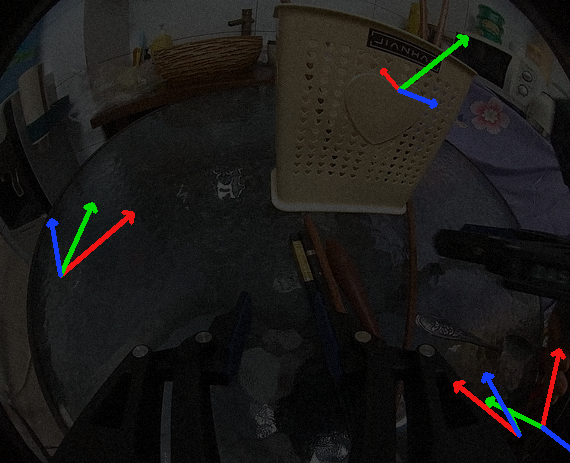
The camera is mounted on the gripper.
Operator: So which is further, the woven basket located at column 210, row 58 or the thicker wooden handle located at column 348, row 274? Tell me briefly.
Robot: I think the woven basket.
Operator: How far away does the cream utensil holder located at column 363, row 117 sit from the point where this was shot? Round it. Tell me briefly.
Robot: 11 cm, roughly.
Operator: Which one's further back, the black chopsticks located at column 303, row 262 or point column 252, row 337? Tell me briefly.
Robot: That's the black chopsticks located at column 303, row 262.
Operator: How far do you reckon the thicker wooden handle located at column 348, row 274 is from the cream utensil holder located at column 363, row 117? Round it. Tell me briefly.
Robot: Roughly 10 cm in a straight line.
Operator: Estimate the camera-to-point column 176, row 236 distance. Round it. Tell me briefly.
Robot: The camera is 16 cm from point column 176, row 236.
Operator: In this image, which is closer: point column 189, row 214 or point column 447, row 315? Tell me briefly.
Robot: Point column 447, row 315 is closer.
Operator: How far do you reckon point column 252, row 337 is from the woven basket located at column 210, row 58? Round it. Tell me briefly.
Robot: Looks like 68 cm.
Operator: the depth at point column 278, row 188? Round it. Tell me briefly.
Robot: It's about 17 cm away.
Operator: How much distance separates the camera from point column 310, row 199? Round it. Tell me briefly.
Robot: Maybe 18 cm.
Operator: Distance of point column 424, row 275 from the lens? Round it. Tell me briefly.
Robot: 15 cm from the camera.
